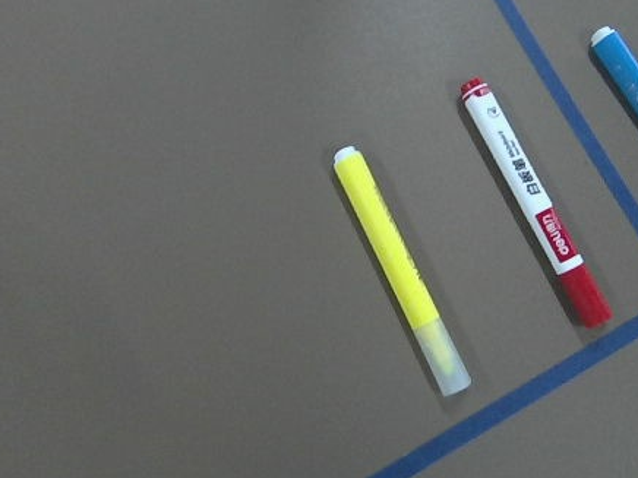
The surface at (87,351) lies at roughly 0.334 m from the camera.
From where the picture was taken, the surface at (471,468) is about 0.334 m away.
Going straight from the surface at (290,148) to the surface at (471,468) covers 0.185 m.
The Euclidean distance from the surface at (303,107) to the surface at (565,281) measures 0.165 m.
